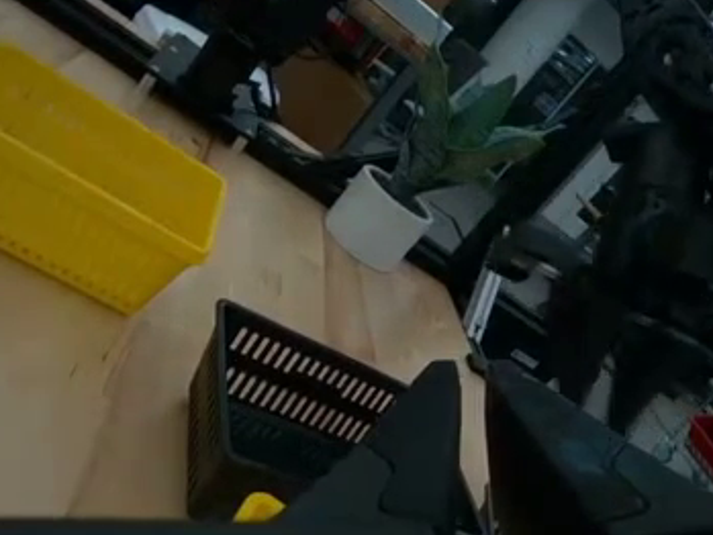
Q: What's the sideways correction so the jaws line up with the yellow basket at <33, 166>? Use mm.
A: 204mm left
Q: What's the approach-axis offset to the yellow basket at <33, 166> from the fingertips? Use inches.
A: approximately 9.1in
